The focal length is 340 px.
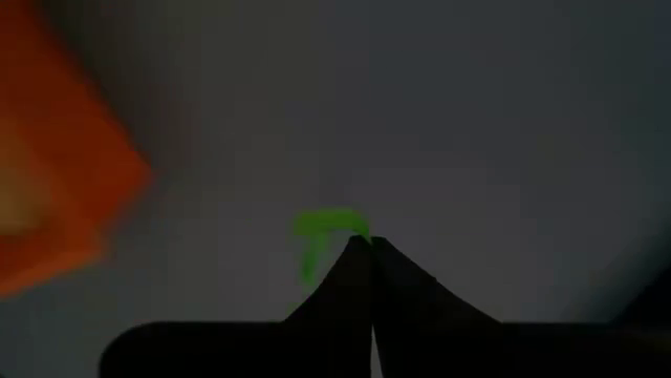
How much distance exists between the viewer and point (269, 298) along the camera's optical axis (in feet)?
0.643

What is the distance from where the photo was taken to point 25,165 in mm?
109

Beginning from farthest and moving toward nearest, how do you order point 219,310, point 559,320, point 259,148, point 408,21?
point 219,310, point 559,320, point 259,148, point 408,21

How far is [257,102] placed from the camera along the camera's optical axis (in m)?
0.147

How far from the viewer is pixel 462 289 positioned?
0.177 m

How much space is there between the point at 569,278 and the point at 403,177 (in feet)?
0.326

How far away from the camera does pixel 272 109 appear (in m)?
0.148

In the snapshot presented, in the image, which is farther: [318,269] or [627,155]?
[318,269]

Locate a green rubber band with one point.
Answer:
[319,236]

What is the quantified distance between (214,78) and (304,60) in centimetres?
4.0

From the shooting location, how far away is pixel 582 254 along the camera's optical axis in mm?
160

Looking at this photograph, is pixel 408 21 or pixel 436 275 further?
pixel 436 275

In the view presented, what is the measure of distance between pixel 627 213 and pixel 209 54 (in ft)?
0.636

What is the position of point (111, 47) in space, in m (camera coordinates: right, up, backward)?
(-0.097, 0.061, -0.143)

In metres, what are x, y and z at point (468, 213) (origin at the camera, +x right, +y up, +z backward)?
(0.061, -0.011, -0.158)

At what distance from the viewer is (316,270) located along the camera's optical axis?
18.2 centimetres

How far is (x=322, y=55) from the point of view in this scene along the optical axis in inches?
5.34

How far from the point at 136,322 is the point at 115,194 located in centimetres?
12.4
